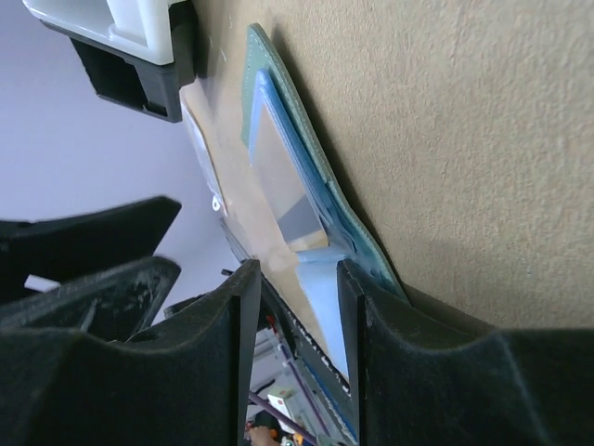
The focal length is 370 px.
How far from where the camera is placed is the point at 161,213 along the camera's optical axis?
0.658 feet

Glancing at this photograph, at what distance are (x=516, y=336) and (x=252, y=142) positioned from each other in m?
0.156

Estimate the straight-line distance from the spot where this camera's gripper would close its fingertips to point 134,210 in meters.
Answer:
0.104

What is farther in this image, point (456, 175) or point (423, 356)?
point (456, 175)

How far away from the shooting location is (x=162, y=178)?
68.5cm

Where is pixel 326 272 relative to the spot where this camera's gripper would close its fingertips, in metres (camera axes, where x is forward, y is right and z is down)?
(0.024, 0.012, 0.005)

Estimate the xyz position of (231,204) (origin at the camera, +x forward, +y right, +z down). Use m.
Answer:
(0.477, -0.094, -0.030)

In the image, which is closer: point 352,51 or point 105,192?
point 352,51

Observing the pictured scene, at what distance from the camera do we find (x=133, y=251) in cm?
20.6

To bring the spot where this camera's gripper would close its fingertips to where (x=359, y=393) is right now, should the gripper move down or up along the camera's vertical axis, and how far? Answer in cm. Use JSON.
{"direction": "down", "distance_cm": 2.9}

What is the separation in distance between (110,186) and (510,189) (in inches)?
27.96

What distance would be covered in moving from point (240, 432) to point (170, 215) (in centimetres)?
13.4

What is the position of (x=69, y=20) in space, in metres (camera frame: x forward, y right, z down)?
(0.178, -0.116, -0.102)

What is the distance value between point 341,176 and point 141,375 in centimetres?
9.1

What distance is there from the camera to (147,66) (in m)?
0.204

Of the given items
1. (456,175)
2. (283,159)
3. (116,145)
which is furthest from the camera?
(116,145)

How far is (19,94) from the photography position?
577mm

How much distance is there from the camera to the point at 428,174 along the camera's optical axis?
8.0 centimetres

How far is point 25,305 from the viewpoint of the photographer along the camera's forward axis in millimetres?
139

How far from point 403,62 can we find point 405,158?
0.022 meters

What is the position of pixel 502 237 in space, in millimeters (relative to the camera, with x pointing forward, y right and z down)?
(68, 37, 2)

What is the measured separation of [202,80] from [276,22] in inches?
7.57

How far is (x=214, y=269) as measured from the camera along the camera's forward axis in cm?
77.5

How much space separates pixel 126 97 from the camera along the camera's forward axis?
0.962ft

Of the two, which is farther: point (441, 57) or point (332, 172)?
point (332, 172)

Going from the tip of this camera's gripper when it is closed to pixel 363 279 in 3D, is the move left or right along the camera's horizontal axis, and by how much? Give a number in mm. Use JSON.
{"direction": "right", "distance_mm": 21}

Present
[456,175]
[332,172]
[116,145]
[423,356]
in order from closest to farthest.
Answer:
[423,356]
[456,175]
[332,172]
[116,145]
